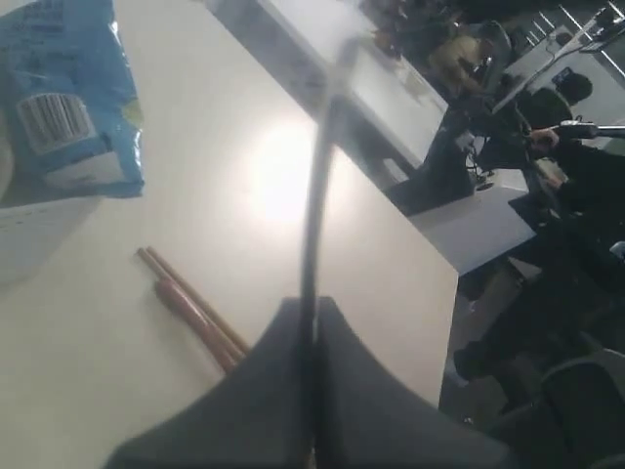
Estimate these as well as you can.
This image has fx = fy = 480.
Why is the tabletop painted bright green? The tabletop isn't green; it's a pale, off-white colour.
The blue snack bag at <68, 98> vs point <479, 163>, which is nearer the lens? The blue snack bag at <68, 98>
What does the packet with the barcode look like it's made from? Thin, crinkly plastic film
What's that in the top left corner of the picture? It's a blue plastic packet with a barcode printed on it.
